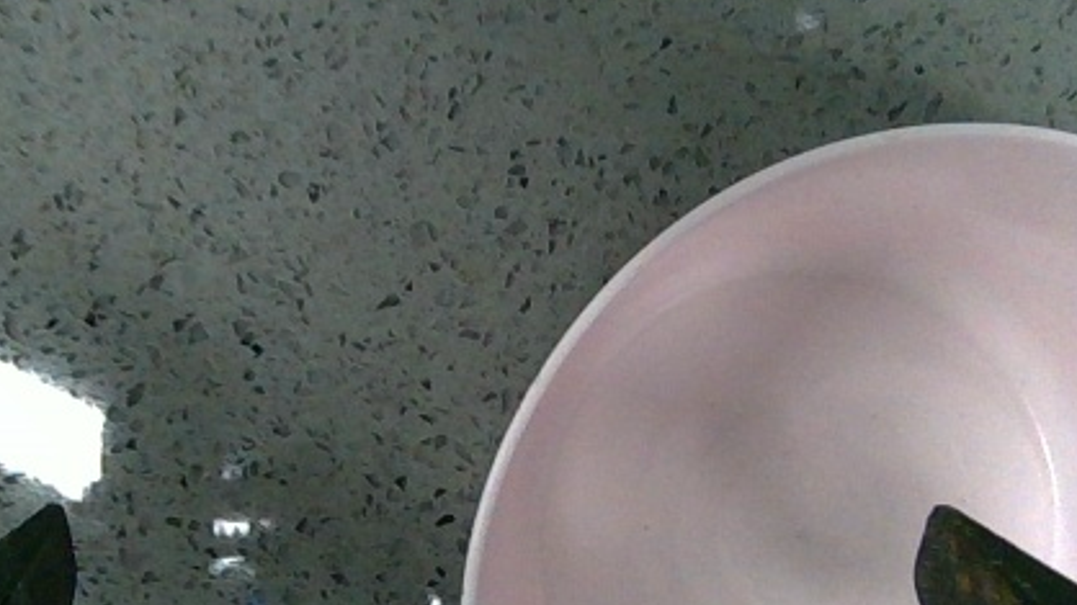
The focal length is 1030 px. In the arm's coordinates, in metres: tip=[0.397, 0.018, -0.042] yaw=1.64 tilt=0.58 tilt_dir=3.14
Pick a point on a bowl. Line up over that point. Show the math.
Bowl: pixel (962, 315)
Going straight down, the gripper lands at: (425, 472)
Offset right in the picture ≈ 0.080 m
Offset up in the picture ≈ 0.025 m
Picture right, in the arm's axes = (cos(yaw), sin(yaw)) = (cos(1.64), sin(1.64)) = (-0.069, 0.998)
Picture up, in the arm's axes = (-sin(yaw), cos(yaw)) = (-0.998, -0.069)
Move = offset right × picture right + offset up × picture up = 0.080 × (-0.069, 0.998) + 0.025 × (-0.998, -0.069) = (-0.030, 0.078) m
New position = tip + move = (0.397, 0.018) + (-0.030, 0.078) = (0.367, 0.096) m
Distance to move = √((-0.030)² + 0.078²) = 0.084 m
Lined up before the move (within 0.02 m)? 0.084 ≥ 0.02, so no
